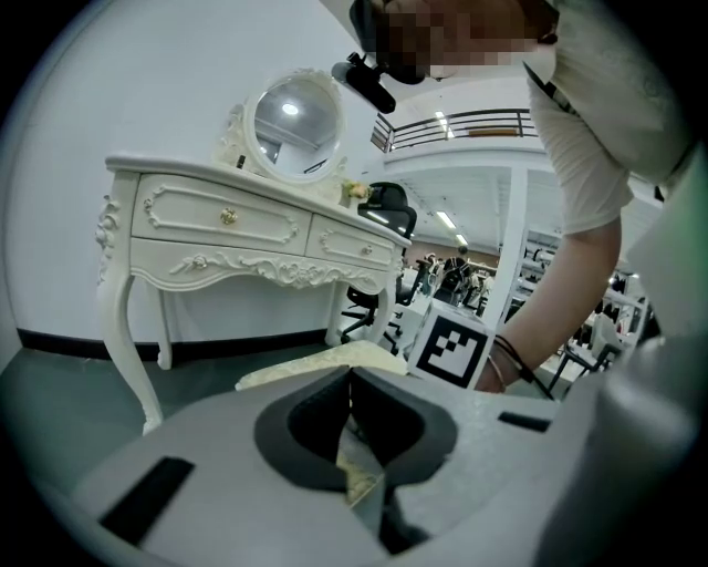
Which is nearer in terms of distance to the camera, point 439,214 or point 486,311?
point 486,311

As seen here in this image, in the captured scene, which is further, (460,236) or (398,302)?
(460,236)

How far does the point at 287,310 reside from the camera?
909mm

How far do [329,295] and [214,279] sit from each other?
80.3 centimetres

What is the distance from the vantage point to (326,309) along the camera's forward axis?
110.5 cm

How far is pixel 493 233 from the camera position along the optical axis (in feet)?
13.273

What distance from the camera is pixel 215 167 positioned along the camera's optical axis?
218 mm

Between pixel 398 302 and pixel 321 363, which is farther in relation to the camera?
pixel 398 302

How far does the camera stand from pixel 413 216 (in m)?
0.924

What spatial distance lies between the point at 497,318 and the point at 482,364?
2361 mm

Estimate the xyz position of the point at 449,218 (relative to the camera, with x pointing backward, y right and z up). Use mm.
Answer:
(-4239, 2790, 1852)

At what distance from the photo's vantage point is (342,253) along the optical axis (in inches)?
20.38

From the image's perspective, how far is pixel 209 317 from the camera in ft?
2.087

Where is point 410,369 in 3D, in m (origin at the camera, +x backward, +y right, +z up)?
(-0.133, 0.051, -0.076)

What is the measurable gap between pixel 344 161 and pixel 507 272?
2.175 m

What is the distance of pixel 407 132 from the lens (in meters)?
2.838

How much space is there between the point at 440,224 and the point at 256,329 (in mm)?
5488

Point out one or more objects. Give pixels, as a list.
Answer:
- round mirror (293,125)
